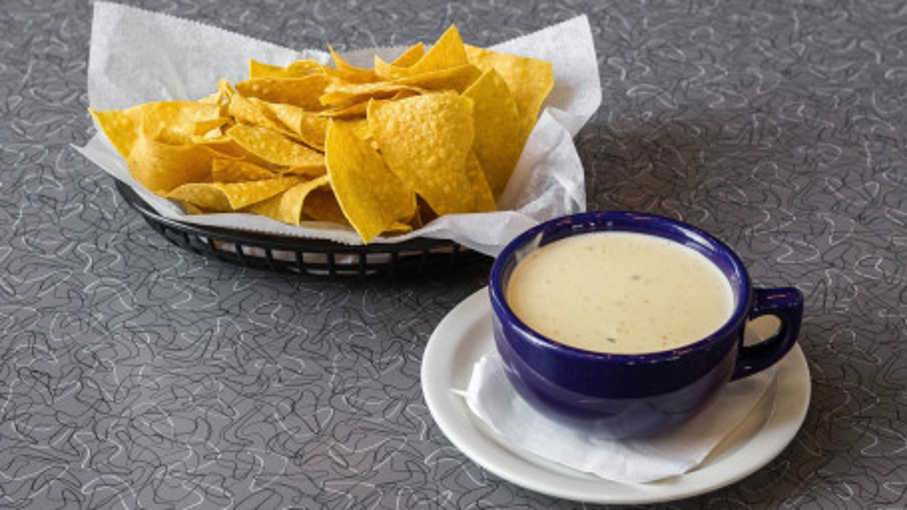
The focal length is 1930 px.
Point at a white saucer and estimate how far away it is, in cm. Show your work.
Location: (579, 485)
Edges: (423, 393), (778, 453)
Span in pixels = √((778 − 423)² + (453 − 393)²) = 360 px
Real span ≈ 15.3 cm
Depth = focal length × real span ÷ span in pixels = 1930 × 15.3 ÷ 360 = 82.0 cm
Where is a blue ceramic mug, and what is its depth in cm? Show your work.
Location: (636, 375)
Edges: (497, 343), (796, 335)
Span in pixels = √((796 − 497)² + (343 − 335)²) = 299 px
Real span ≈ 12.4 cm
Depth = focal length × real span ÷ span in pixels = 1930 × 12.4 ÷ 299 = 80.0 cm
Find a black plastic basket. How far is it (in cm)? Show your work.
Location: (300, 250)
Edges: (120, 194), (483, 257)
Span in pixels = √((483 − 120)² + (257 − 194)²) = 368 px
Real span ≈ 17.9 cm
Depth = focal length × real span ÷ span in pixels = 1930 × 17.9 ÷ 368 = 93.9 cm
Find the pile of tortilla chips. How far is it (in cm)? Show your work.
Location: (343, 138)
Edges: (128, 158), (535, 118)
Span in pixels = √((535 − 128)² + (158 − 118)²) = 409 px
Real span ≈ 20.1 cm
Depth = focal length × real span ÷ span in pixels = 1930 × 20.1 ÷ 409 = 94.8 cm
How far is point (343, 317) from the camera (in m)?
0.93
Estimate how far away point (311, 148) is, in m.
0.95
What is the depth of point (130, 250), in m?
0.98
